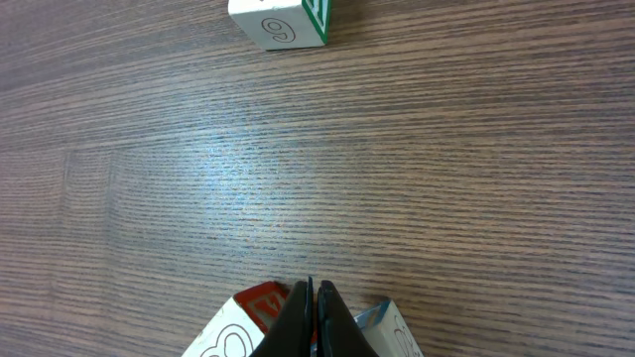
Are the camera and point (191, 85) separated by more than 110 millimetres?
A) Yes
B) No
A
I want the depth gap: how far behind point (431, 340) is point (98, 105)?
A) 102 millimetres
B) 68 millimetres
C) 154 millimetres
D) 45 millimetres
B
Which would the camera see as farther away: point (441, 293) or point (94, 338)?
A) point (94, 338)
B) point (441, 293)
A
